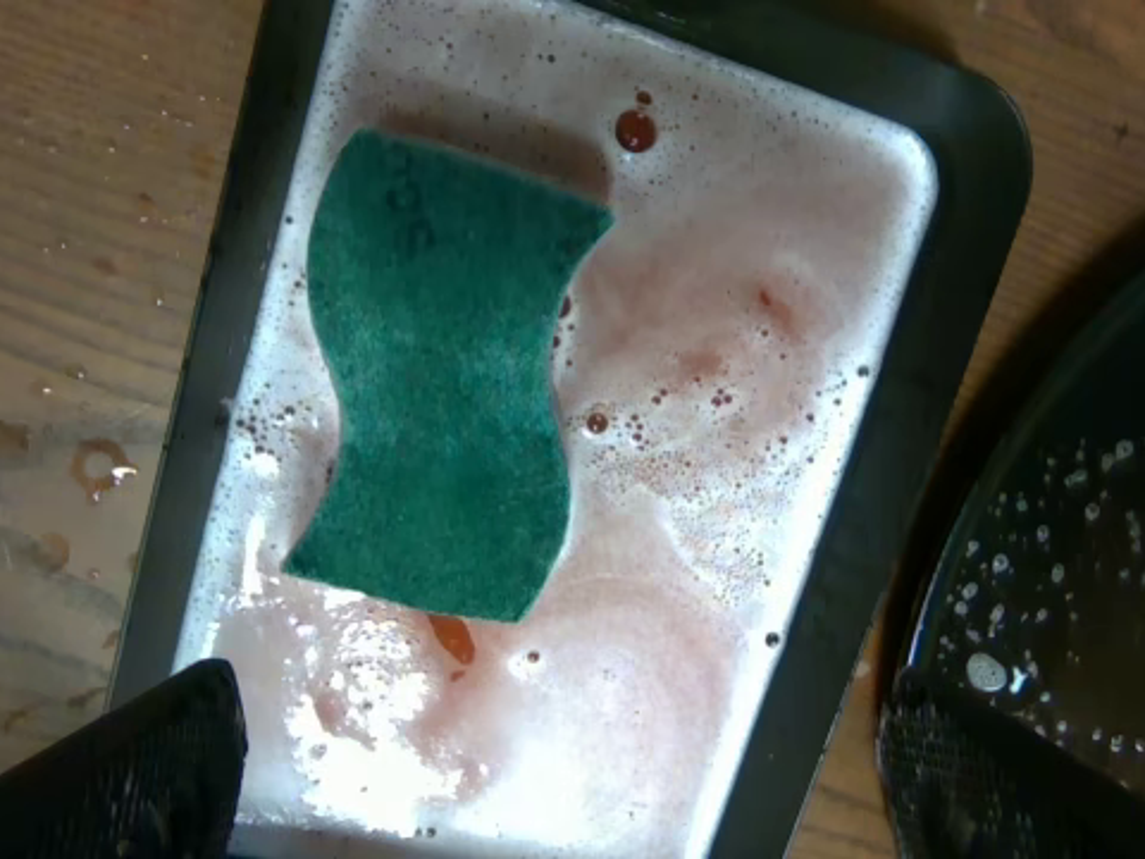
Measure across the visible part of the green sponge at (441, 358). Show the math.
Actual size ≈ 12.4 cm
Edges: (406, 605), (470, 159)
Apparent size = √((470 - 406)² + (605 - 159)²) = 451 px
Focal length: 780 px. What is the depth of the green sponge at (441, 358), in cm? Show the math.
Depth = focal length · actual size / apparent size = 780 · 12.4 / 451 = 21.4 cm
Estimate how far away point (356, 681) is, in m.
0.232
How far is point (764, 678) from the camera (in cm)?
25.0
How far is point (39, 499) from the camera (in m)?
0.213
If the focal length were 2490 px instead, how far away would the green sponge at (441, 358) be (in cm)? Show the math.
Depth = focal length · actual size / apparent size = 2490 · 12.4 / 451 = 68.5 cm
